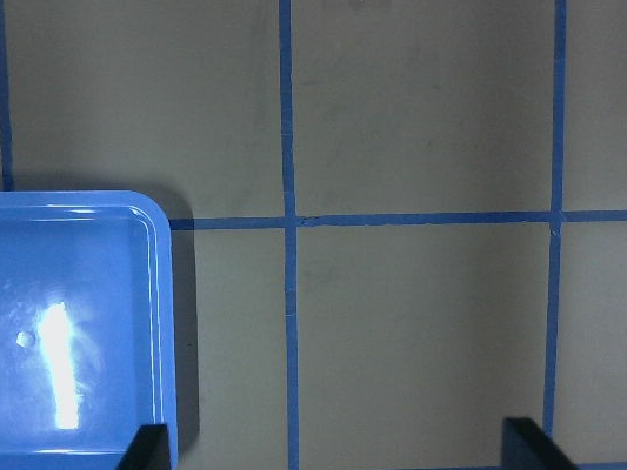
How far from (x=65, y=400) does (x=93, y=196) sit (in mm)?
193

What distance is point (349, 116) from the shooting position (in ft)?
1.570

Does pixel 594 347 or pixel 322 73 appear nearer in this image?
pixel 322 73

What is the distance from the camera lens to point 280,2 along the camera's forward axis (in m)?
0.465

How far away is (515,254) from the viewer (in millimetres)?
499

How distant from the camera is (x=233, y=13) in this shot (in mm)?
464

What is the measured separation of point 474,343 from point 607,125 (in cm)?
22.6

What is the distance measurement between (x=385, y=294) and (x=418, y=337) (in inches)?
2.00

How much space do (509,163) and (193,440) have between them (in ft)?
1.246

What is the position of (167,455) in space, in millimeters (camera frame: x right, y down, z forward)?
(-39, 58, 143)

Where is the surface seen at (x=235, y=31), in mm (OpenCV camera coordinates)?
(-66, -174, 466)

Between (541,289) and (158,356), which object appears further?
(541,289)

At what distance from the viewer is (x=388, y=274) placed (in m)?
0.495

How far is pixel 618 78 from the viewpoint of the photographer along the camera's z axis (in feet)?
1.601

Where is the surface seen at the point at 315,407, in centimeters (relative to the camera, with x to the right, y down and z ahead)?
(0.2, 15.9, 50.4)

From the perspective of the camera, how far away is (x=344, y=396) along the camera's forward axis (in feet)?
1.654

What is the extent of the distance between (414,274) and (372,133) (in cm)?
13.1

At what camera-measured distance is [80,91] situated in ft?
1.522

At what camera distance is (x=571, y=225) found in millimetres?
499

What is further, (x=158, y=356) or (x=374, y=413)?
(x=374, y=413)

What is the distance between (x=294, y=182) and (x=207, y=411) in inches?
8.83
